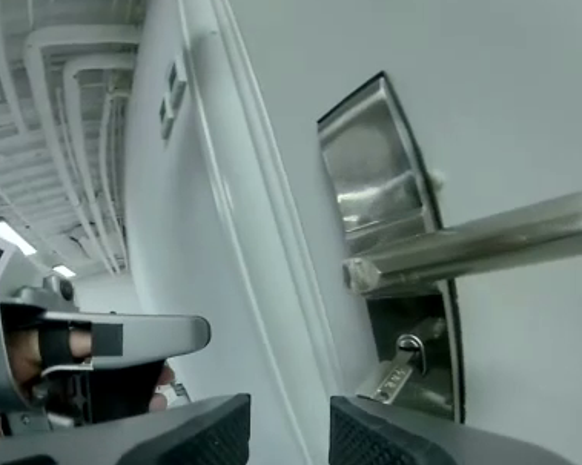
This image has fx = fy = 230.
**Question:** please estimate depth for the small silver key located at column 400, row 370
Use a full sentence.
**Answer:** Seen from the camera, the small silver key located at column 400, row 370 lies at a depth of 12.1 cm.

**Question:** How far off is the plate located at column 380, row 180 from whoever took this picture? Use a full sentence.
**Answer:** The distance from the camera to the plate located at column 380, row 180 is 15.9 cm.

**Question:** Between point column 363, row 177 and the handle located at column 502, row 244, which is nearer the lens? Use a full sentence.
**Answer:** Depth-wise, of the handle located at column 502, row 244 and point column 363, row 177, the nearer is the handle located at column 502, row 244.

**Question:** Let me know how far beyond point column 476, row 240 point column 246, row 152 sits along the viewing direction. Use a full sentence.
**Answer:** Along the optical axis, point column 246, row 152 is offset behind point column 476, row 240 by 21.0 cm.

